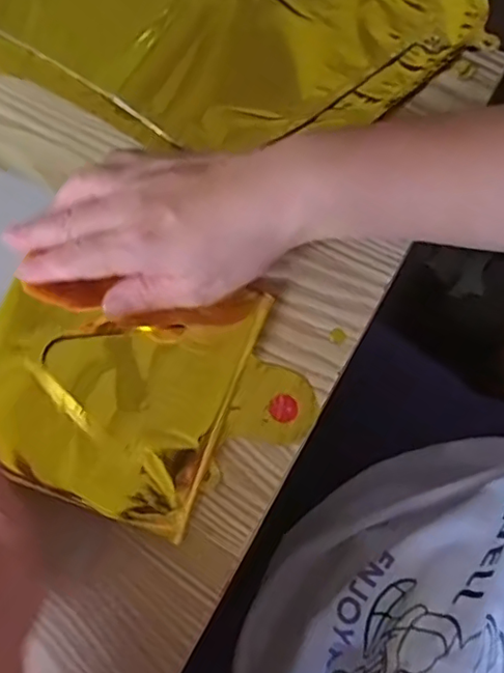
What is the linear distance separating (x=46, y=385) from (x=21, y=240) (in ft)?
0.274

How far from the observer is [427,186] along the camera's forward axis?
30.0 centimetres

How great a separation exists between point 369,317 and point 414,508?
0.437ft

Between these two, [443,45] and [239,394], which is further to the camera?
[443,45]

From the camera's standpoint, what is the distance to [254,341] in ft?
1.124

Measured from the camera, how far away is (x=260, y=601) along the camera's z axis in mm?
440

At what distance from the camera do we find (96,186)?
32.0cm

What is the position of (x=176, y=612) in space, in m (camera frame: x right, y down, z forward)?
(-0.037, 0.134, 0.301)

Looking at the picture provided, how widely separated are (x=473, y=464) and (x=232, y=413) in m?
0.196

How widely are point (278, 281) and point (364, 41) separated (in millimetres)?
186

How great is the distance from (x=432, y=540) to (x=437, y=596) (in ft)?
0.136

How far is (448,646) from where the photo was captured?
0.292m

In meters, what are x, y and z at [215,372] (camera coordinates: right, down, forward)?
(-0.021, 0.019, 0.332)

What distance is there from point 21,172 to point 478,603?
1.130 ft

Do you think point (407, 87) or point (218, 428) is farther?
point (407, 87)

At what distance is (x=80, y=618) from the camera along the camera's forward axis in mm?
299

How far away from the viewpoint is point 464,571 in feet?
1.082

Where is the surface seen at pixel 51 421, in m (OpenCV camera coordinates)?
(-0.105, 0.044, 0.313)

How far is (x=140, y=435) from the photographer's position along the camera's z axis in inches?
12.38

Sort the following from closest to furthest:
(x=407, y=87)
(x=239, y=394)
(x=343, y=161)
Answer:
(x=343, y=161)
(x=239, y=394)
(x=407, y=87)

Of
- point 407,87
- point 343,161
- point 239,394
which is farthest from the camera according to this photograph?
point 407,87

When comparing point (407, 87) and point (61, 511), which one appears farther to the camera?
point (407, 87)

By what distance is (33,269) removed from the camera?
32.3 centimetres
